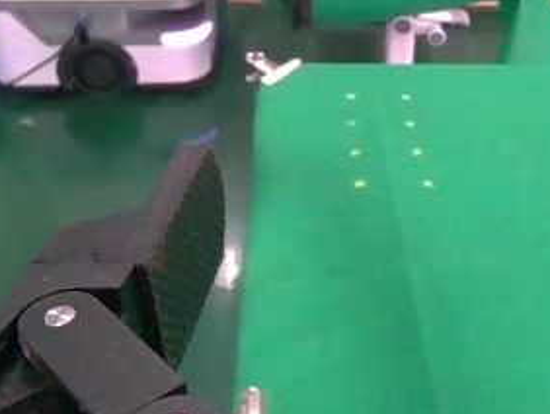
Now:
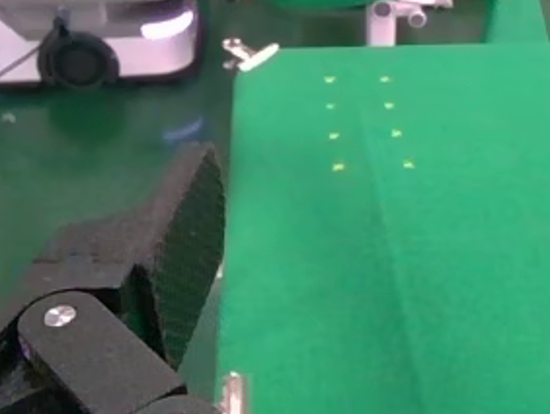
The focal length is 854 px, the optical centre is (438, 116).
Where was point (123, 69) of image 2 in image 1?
[141, 76]
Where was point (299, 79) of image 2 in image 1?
[321, 94]
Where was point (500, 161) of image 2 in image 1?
[518, 181]
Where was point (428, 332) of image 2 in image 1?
[444, 351]
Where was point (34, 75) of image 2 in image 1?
[53, 79]
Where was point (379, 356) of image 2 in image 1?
[395, 373]
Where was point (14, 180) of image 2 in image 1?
[30, 183]
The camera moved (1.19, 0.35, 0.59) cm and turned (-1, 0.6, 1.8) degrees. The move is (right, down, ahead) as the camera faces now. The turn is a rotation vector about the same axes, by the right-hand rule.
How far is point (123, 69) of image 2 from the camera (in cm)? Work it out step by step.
Same point in image 1: (141, 76)
Lens distortion: small
Corrected for the turn = (141, 76) rotated by (1, -0.6, -1.8) degrees = (129, 70)
Shift in x = 129 - 123 = 6 px, too small to triangulate
Estimated depth: about 187.6 cm
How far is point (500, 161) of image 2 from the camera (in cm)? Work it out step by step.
Same point in image 1: (518, 181)
Lens distortion: small
Corrected for the turn = (518, 181) rotated by (1, -0.6, -1.8) degrees = (511, 164)
Shift in x = 511 - 500 = 11 px
Pixels from centre = 511 - 438 = 73 px
Depth = (focal length * move right - pixels from centre * move ahead) / shift = (854 * 1.19 - 73 * 0.59) / 11 = (1016.26 - 43.07) / 11 = 973.19 / 11 = 88.5 cm
